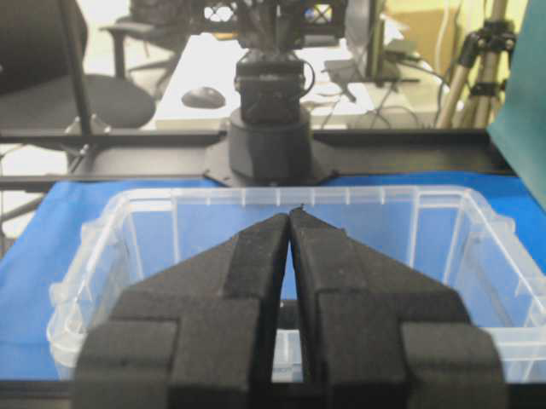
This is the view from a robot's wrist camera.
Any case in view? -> yes
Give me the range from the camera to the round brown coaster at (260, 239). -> round brown coaster not found
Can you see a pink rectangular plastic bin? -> no
